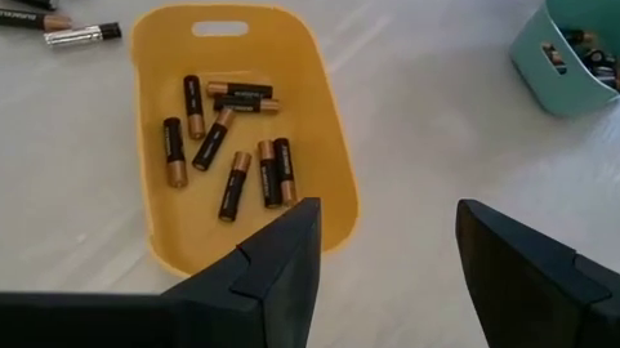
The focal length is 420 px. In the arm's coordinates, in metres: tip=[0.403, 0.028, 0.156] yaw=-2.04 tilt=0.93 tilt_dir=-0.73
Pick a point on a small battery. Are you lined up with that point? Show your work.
Small battery: pixel (227, 213)
Where the gripper would land if lowered vertically: (271, 310)
Gap right in the picture: about -0.031 m
Gap up in the picture: about 0.050 m
Picture right, in the arm's axes = (cos(yaw), sin(yaw)) = (cos(-2.04), sin(-2.04)) = (-0.452, -0.892)
Picture up, in the arm's axes = (-sin(yaw), cos(yaw)) = (0.892, -0.452)
Move = gap right * picture right + gap up * picture up = -0.031 * (-0.452, -0.892) + 0.050 * (0.892, -0.452) = (0.059, 0.005) m
New position = tip + move = (0.403, 0.028) + (0.059, 0.005) = (0.462, 0.033) m
Distance to move = sqrt(0.059^2 + 0.005^2) = 0.059 m
Lined up (within 0.02 m)? 0.059 >= 0.02, so no
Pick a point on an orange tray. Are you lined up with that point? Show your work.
Orange tray: pixel (271, 56)
Where the gripper would land if lowered vertically: (271, 310)
Gap right in the picture: about -0.018 m
Gap up in the picture: about 0.160 m
Picture right, in the arm's axes = (cos(yaw), sin(yaw)) = (cos(-2.04), sin(-2.04)) = (-0.452, -0.892)
Picture up, in the arm's axes = (-sin(yaw), cos(yaw)) = (0.892, -0.452)
Move = gap right * picture right + gap up * picture up = -0.018 * (-0.452, -0.892) + 0.160 * (0.892, -0.452) = (0.151, -0.056) m
New position = tip + move = (0.403, 0.028) + (0.151, -0.056) = (0.554, -0.028) m
Distance to move = sqrt(0.151^2 + (-0.056)^2) = 0.161 m
Lined up (within 0.02 m)? 0.161 >= 0.02, so no
